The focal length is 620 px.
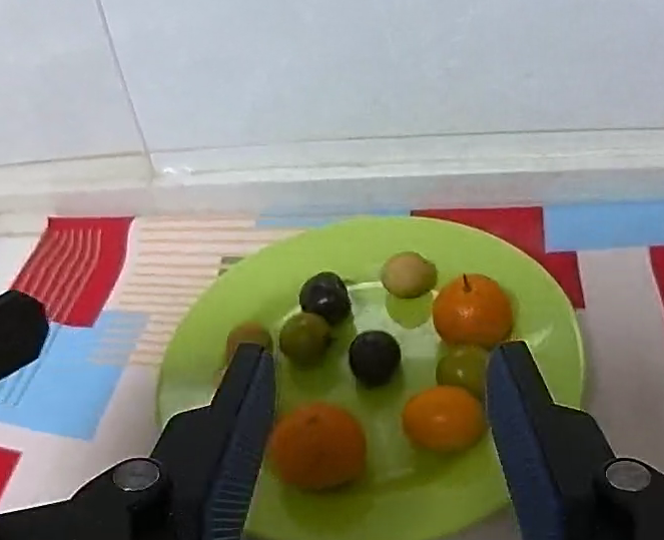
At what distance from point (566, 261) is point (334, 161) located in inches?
6.43

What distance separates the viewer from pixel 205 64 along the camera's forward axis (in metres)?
0.37

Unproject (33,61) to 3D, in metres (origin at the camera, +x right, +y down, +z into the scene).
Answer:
(-0.220, -0.144, 0.393)

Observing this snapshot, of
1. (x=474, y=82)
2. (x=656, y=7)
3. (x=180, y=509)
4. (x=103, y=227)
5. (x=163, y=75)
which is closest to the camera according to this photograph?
(x=180, y=509)

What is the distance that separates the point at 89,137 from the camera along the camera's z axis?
431 millimetres

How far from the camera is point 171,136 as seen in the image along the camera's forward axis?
416mm

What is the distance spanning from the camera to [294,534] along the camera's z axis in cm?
24.4

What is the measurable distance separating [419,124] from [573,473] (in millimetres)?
322

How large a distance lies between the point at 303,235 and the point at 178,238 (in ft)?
0.32

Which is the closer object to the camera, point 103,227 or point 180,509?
point 180,509

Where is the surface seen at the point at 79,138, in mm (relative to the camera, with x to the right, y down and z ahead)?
(-193, -94, 433)

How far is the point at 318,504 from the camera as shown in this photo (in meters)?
0.26

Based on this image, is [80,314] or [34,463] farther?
[80,314]

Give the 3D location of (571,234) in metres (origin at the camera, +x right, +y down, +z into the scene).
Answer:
(0.148, -0.020, 0.362)

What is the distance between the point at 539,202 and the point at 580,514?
0.33 m

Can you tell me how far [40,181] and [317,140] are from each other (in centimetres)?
23.8

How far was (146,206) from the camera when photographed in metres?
0.44

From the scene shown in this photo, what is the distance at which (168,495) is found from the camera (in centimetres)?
7.8

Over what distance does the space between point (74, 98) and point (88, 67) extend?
31 millimetres

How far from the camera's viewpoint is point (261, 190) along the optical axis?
0.41 m

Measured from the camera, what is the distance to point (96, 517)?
0.229ft

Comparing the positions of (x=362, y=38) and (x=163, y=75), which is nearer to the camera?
(x=362, y=38)

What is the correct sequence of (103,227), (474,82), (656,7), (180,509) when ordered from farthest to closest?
(103,227) > (474,82) > (656,7) > (180,509)
